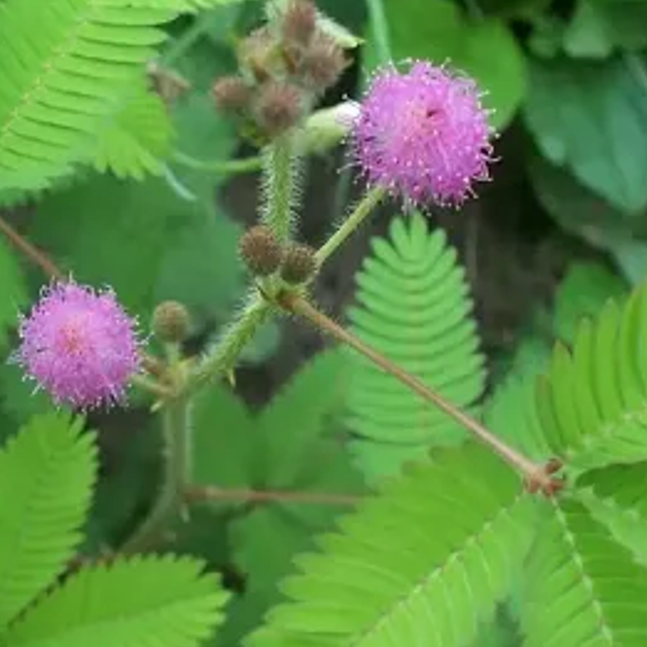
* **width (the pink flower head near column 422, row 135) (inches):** 0.6
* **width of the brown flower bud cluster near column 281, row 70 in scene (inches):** 0.5
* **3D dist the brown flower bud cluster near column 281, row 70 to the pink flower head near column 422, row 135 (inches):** 0.6
